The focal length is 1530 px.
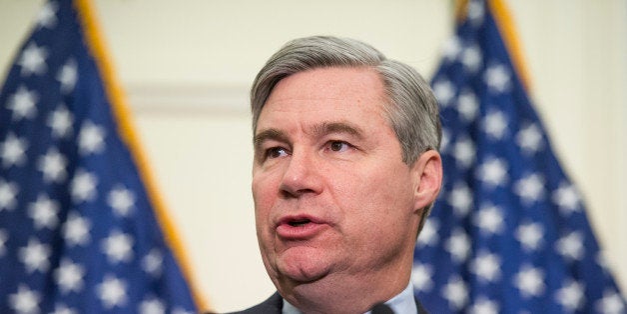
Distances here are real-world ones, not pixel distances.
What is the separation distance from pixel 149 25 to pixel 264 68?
11.1 ft

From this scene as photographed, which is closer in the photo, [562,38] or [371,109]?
[371,109]

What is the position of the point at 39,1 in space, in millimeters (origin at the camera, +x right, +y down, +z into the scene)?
(-1163, -659, 6477)

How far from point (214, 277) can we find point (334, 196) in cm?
349

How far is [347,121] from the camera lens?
9.53 ft

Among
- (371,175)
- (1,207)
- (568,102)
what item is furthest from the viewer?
(568,102)

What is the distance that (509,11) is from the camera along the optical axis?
6676 millimetres

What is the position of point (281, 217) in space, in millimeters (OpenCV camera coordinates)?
(-60, 111, 2801)

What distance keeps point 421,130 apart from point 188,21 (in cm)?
346

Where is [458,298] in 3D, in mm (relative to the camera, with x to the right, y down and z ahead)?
(579, 563, 6086)

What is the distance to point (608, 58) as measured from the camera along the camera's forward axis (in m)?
6.81

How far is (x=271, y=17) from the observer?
661 centimetres

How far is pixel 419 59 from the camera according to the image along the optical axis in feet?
21.9

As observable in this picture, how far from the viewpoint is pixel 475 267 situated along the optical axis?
20.0 ft

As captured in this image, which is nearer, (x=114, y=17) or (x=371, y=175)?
(x=371, y=175)

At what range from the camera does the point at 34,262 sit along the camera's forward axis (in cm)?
573

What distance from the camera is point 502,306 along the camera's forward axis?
6.13m

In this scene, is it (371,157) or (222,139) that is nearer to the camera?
(371,157)

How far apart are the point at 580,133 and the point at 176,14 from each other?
1840mm

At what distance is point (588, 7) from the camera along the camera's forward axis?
6.93 metres

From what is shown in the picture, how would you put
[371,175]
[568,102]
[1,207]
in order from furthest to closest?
[568,102] → [1,207] → [371,175]

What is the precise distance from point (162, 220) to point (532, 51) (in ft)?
6.28

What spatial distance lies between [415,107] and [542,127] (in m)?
3.24
